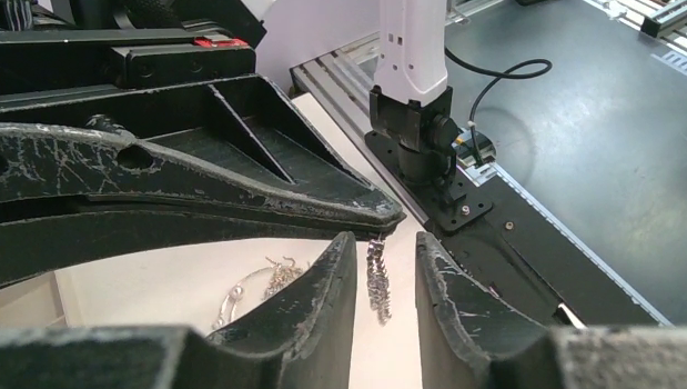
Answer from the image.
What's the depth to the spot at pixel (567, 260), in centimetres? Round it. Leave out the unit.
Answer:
50
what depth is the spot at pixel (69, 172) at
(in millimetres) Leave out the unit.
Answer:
135
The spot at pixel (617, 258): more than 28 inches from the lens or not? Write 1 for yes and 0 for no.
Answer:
0
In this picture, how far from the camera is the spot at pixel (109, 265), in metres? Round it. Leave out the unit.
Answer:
0.61
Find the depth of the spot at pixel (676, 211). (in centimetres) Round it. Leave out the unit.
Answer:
51
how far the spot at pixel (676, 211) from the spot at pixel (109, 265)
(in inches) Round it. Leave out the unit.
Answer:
27
